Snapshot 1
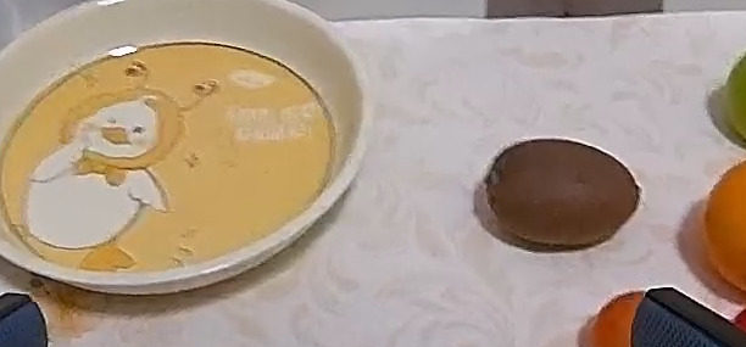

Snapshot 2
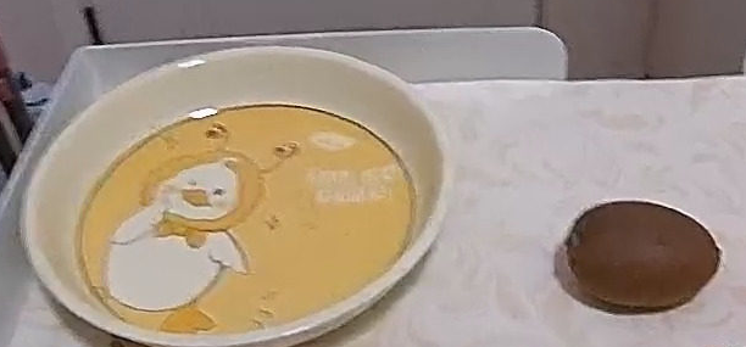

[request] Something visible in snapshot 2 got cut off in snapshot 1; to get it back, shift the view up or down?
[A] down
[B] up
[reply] [B]
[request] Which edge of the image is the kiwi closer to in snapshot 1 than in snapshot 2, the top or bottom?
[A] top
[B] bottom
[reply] [A]
